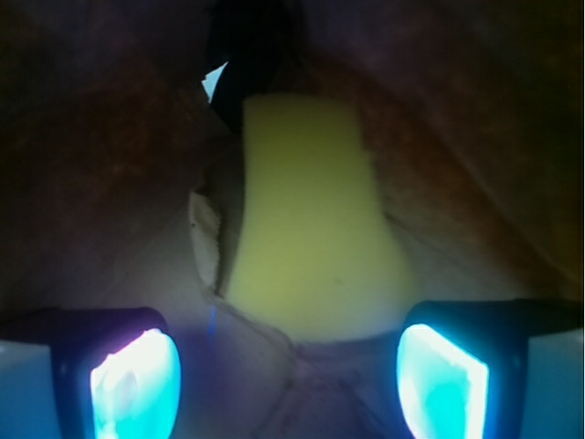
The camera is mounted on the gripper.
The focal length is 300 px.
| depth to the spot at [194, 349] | 0.087 m |
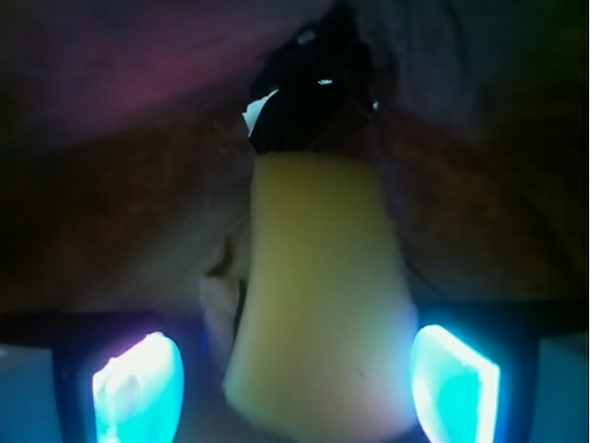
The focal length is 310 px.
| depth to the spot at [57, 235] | 0.072 m |
